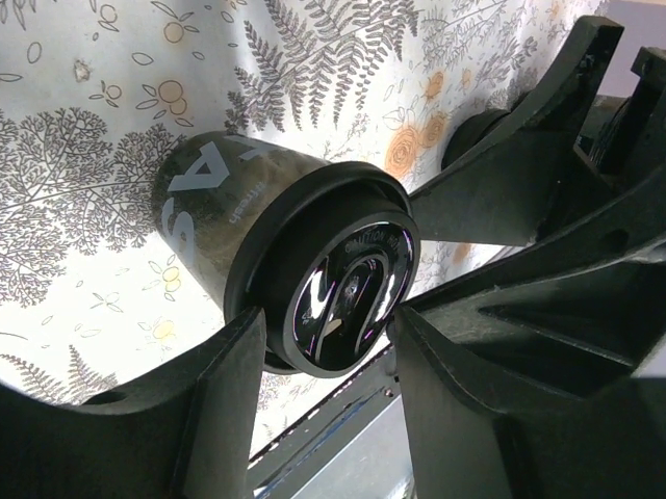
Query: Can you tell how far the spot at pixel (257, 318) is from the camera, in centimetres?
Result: about 13.3 cm
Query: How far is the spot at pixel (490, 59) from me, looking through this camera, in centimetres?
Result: about 37.9 cm
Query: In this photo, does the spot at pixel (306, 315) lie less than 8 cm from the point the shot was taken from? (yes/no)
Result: no
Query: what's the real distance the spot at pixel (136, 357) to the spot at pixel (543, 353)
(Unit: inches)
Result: about 8.3 in
